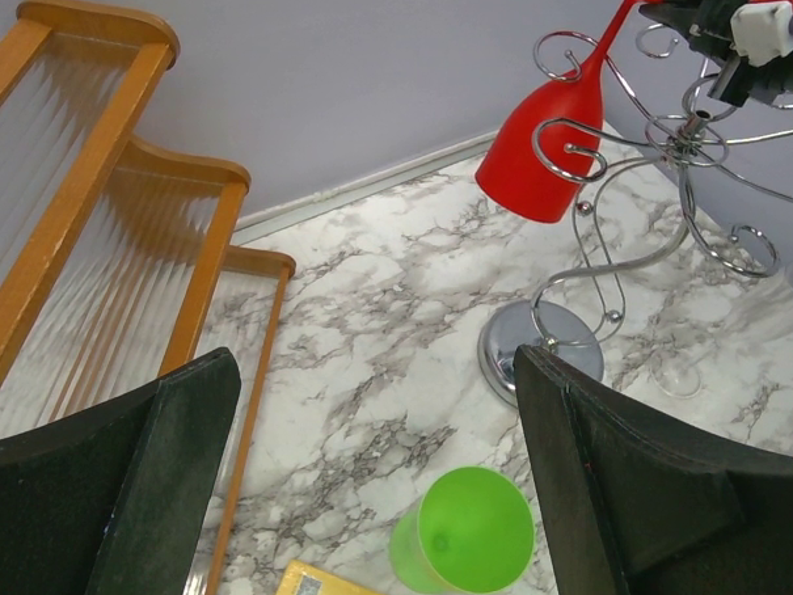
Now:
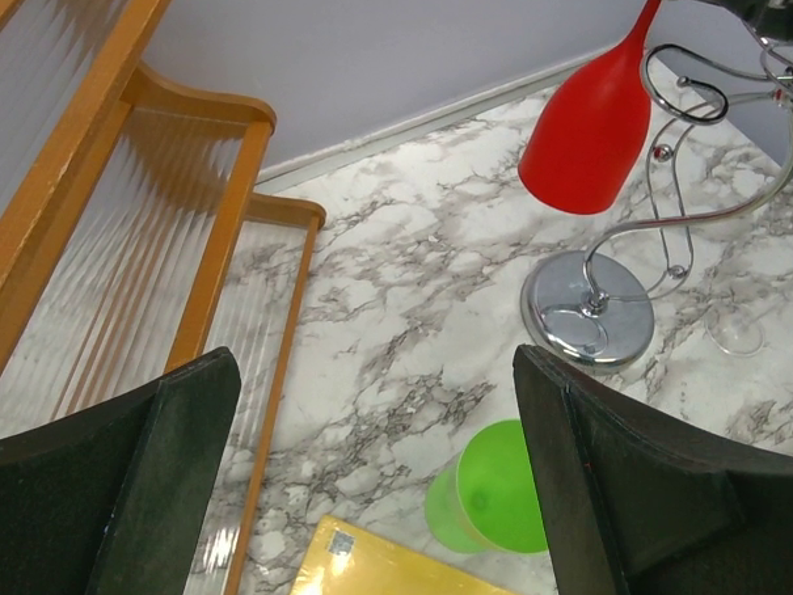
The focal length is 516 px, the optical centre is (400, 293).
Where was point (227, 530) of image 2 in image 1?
[196, 578]
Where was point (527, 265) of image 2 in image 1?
[486, 313]
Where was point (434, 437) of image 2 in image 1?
[398, 480]
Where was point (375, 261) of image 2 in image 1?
[343, 309]
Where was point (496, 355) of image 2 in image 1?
[456, 400]
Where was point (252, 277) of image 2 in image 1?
[223, 325]
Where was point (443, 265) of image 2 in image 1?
[407, 313]
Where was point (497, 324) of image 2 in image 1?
[458, 370]
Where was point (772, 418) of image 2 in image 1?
hidden
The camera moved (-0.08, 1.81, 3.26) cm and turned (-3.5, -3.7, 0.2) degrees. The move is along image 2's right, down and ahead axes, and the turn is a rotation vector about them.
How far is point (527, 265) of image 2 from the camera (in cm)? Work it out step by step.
Match in image 1: (486, 313)
Lens distortion: small
Without the rotation = (486, 313) rotated by (3.5, 3.7, -0.2) degrees = (521, 281)
Disparity in y = 281 - 265 = 16 px
Pixels from centre = 281 - 293 = -12 px
Depth = (focal length × move down - pixels from centre × move ahead) / disparity = (516 × 1.81 - (-12) × 3.26) / 16 = (933.96 - (-39.12)) / 16 = 973.08 / 16 = 60.8 cm
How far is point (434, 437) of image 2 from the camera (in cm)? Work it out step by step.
Match in image 1: (398, 480)
Lens distortion: small
Without the rotation = (398, 480) rotated by (3.5, 3.7, -0.2) degrees = (432, 445)
Disparity in y = 445 - 437 = 8 px, too small to triangulate
Depth ≈ 49.7 cm
